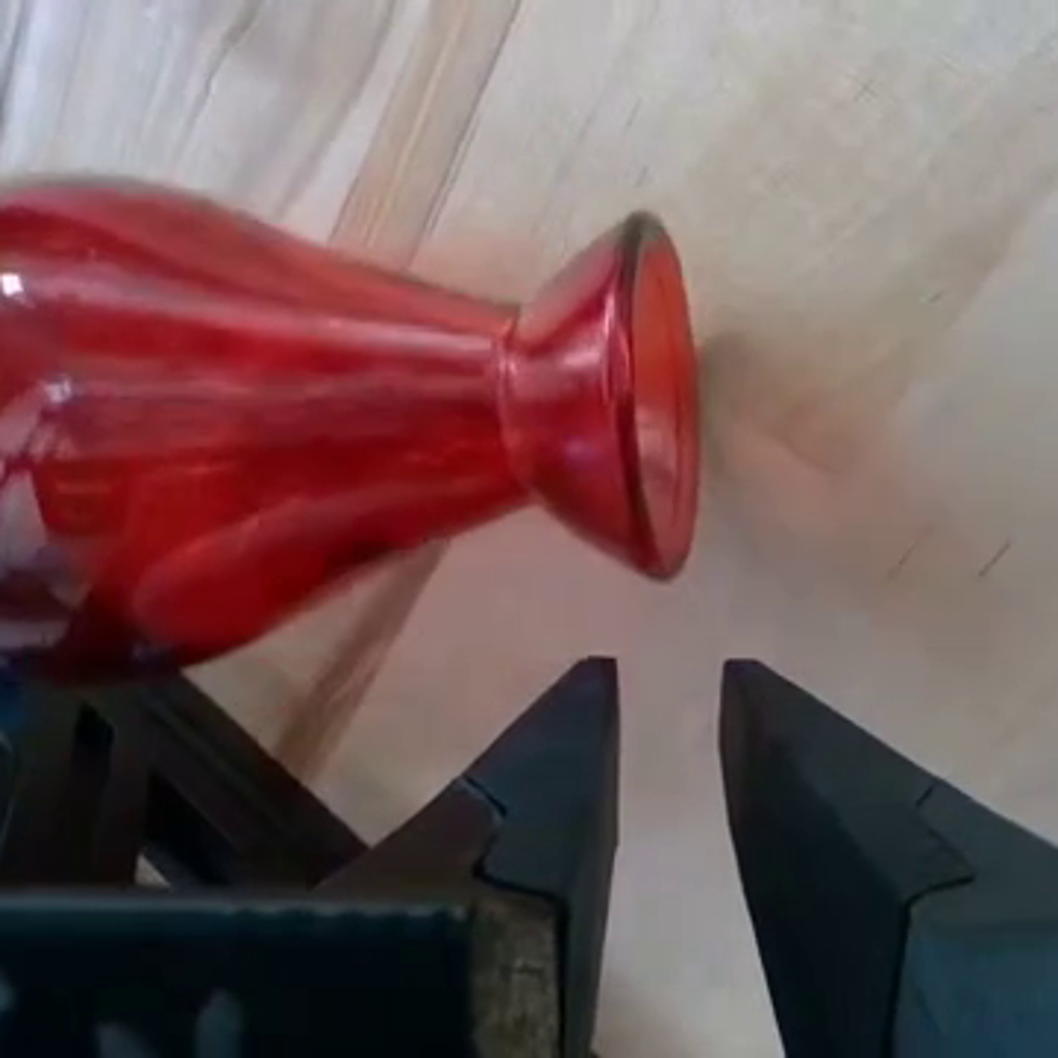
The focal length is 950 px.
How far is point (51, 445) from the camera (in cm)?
11.0
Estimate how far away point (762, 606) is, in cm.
14.0
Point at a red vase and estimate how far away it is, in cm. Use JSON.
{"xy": [180, 412], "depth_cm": 10.8}
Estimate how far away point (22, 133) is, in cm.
18.1
